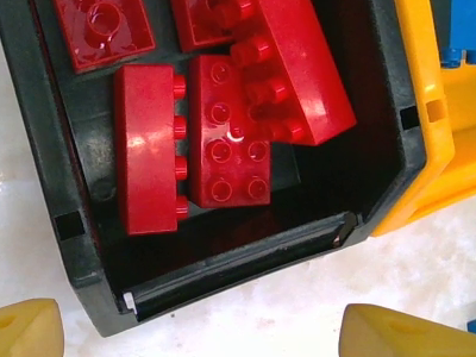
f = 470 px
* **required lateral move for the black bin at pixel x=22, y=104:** Left.
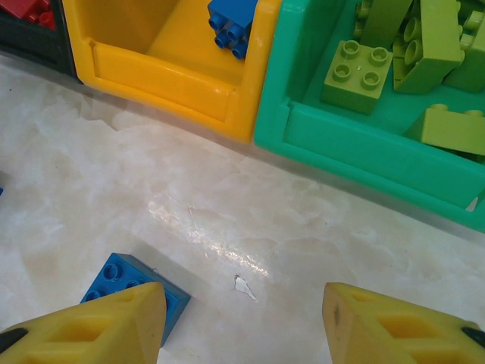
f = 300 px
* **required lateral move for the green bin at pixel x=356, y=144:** Right.
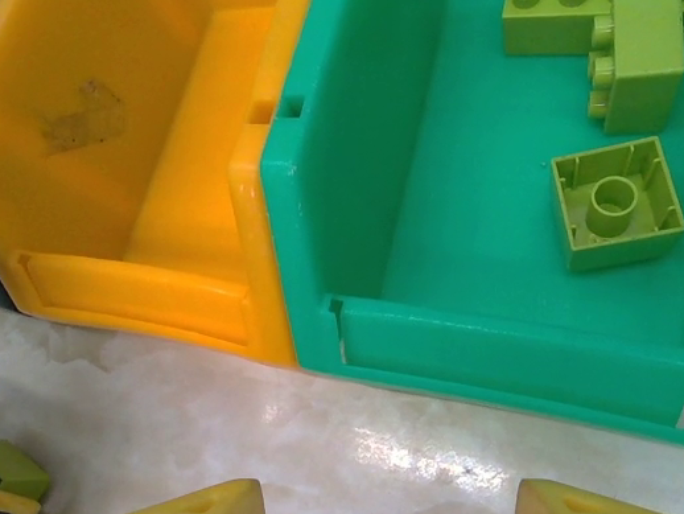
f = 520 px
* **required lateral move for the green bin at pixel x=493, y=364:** Right.
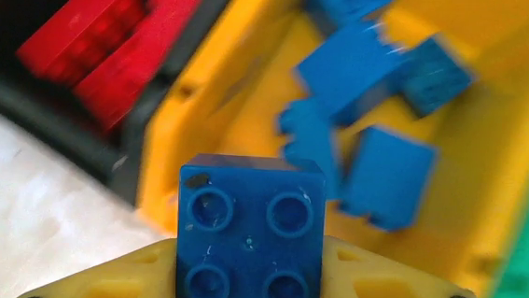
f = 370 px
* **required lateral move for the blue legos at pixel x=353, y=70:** Right.
